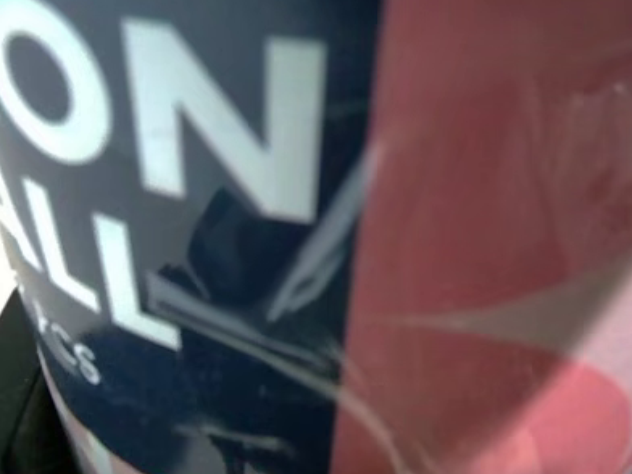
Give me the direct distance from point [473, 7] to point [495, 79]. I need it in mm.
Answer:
5 mm
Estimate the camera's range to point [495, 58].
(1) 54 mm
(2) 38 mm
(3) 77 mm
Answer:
(2) 38 mm
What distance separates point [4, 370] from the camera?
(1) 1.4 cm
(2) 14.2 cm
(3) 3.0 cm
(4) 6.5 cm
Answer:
(4) 6.5 cm
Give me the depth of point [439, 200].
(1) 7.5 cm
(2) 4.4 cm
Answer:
(2) 4.4 cm
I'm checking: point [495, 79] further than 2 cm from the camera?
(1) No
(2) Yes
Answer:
(2) Yes
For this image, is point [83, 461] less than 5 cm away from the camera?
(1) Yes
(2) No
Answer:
(2) No
